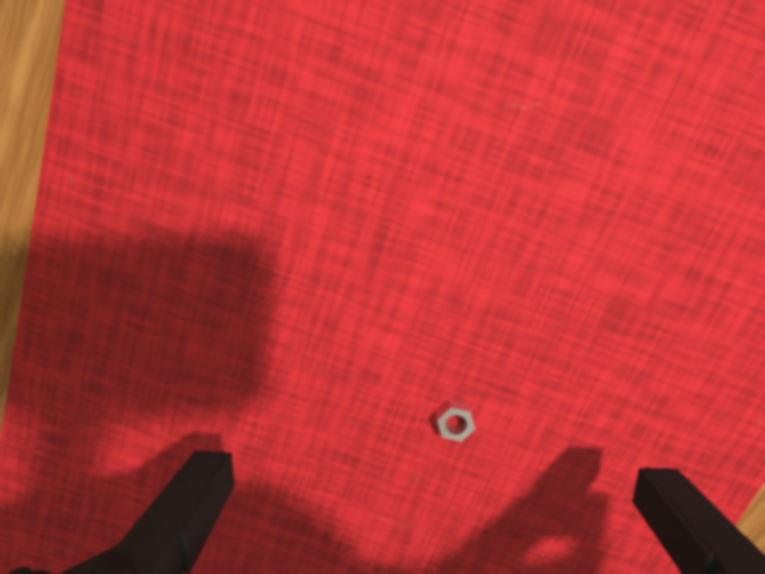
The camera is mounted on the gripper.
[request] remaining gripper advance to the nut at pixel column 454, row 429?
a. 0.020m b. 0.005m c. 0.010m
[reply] a
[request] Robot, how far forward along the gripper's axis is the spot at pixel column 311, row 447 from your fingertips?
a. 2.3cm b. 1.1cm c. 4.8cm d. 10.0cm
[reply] a
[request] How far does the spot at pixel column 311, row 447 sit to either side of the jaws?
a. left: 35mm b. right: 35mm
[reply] a
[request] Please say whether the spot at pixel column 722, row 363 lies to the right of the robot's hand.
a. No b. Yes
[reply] b
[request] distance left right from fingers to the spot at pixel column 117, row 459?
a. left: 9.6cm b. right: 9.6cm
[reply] a
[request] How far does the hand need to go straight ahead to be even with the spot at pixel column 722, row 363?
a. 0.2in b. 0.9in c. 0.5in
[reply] b
